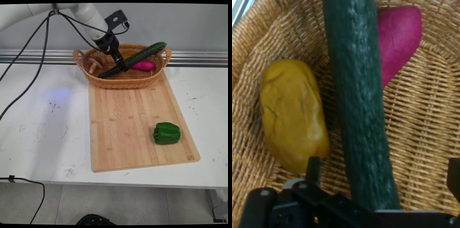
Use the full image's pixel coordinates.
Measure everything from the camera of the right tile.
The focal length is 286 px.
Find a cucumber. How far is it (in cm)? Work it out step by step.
Location: (360, 109)
Edge pixels: (338, 107), (383, 102)
Apparent size = sqrt((383 - 338)**2 + (107 - 102)**2) = 45 px
Physical size ~ 3.2 cm
Distance = focal length * physical size / apparent size = 286 * 3.2 / 45 = 20.3 cm
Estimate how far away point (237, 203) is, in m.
0.249
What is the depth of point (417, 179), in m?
0.243
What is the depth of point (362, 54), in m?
0.191
